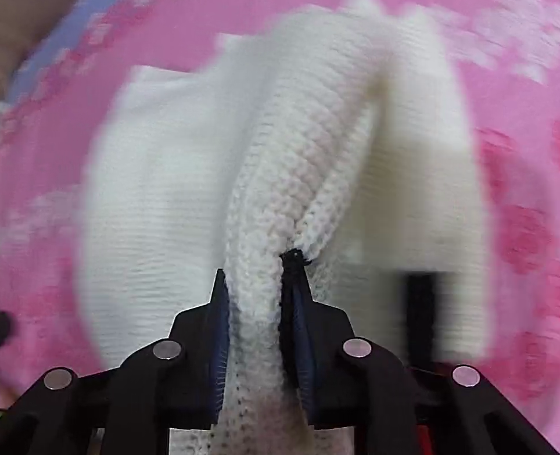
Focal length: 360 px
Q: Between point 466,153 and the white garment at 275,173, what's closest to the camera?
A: white garment at 275,173
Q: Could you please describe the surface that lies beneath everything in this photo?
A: It is a pink surface with a floral pattern, which looks like a cloth or sheet.
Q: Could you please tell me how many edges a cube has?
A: 12 edges
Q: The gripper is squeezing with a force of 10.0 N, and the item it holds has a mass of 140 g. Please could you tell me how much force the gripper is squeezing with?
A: 10.0 N
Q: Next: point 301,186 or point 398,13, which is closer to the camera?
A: point 301,186
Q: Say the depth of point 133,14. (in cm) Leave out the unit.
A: 38.1
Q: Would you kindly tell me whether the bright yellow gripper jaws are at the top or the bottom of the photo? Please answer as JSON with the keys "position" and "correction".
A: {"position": "bottom", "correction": "The gripper jaws are black, not bright yellow."}
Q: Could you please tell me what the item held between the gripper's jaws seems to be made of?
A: It seems to be made of a soft knitted fabric.
